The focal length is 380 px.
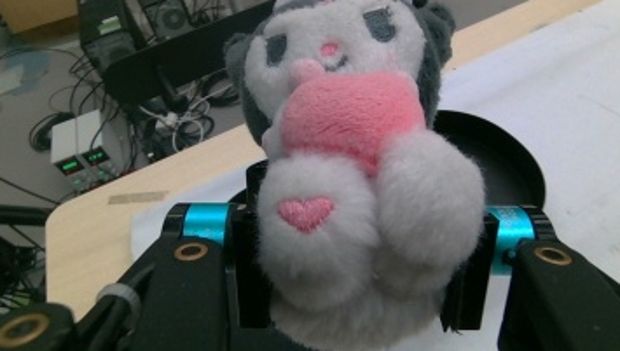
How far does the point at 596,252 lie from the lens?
0.287 metres

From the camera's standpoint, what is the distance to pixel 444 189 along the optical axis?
62 mm

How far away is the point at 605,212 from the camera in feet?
1.005

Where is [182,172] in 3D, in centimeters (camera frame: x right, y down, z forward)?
(-14.3, -0.4, 42.4)

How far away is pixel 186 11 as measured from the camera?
145.3cm

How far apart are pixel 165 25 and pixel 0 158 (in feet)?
2.749

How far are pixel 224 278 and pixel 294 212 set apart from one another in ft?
0.056

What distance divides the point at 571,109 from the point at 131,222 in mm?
456

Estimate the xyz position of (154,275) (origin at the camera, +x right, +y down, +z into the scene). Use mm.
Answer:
(-27, 17, 66)

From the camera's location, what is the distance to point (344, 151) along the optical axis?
6.9 centimetres

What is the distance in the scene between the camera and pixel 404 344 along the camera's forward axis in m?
0.265

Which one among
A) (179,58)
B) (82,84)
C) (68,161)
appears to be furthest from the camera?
(82,84)

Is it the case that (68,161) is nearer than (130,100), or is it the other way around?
(130,100)

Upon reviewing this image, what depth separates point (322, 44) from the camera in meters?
0.080

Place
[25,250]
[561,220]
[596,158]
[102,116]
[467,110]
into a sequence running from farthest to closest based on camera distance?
[102,116] > [25,250] > [467,110] > [596,158] > [561,220]

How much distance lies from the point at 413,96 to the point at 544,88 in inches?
16.22

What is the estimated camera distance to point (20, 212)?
39.37 inches

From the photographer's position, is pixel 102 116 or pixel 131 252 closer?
pixel 131 252

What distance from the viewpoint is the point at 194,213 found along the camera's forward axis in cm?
8.5

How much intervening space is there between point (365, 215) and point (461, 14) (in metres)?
1.990

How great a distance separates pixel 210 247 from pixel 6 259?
1.237 meters

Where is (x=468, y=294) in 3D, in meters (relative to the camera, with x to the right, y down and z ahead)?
(0.035, 0.026, 0.084)
